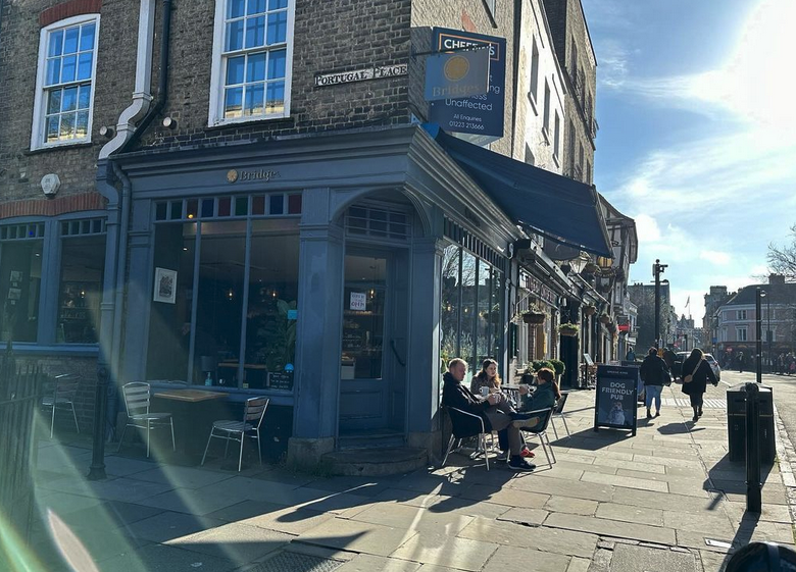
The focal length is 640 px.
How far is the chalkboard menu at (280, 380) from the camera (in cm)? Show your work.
Endpoints: (268, 380), (293, 380)
Actual span ~ 32.7 cm
Apparent span = 293 - 268 = 25 px
Distance = focal length * actual span / apparent span = 640 * 32.7 / 25 = 837.1 cm
